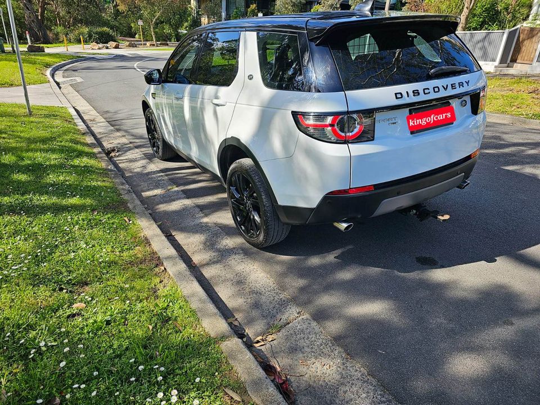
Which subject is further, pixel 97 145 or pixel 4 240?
pixel 97 145

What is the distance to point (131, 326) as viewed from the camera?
2611 millimetres

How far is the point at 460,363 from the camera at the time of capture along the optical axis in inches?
91.9

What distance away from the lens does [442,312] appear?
108 inches

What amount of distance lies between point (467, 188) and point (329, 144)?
291 centimetres

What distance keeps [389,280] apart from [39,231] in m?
3.23

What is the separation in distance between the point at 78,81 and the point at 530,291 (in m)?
16.2

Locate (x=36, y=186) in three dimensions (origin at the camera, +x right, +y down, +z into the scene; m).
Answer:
(-2.80, -0.19, 4.68)

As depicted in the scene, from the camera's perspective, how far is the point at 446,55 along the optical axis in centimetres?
315

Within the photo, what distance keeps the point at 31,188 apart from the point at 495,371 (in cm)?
488

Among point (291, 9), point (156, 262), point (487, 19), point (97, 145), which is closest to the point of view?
point (156, 262)

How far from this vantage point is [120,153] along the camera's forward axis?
652 centimetres

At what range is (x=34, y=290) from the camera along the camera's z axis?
9.54 feet

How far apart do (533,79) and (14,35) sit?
14986 millimetres

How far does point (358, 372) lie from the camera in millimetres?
2318

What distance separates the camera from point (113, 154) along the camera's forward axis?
21.3ft

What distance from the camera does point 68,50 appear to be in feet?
99.6

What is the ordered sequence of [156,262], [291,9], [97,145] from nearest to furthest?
[156,262] → [97,145] → [291,9]

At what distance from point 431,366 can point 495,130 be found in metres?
6.62

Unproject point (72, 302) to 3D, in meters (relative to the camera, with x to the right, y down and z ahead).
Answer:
(-1.43, 0.73, 2.82)

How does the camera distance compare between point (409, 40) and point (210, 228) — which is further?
point (210, 228)

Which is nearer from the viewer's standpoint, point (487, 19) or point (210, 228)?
point (210, 228)

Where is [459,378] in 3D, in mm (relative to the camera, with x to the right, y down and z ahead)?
(1085, 1011, 2238)
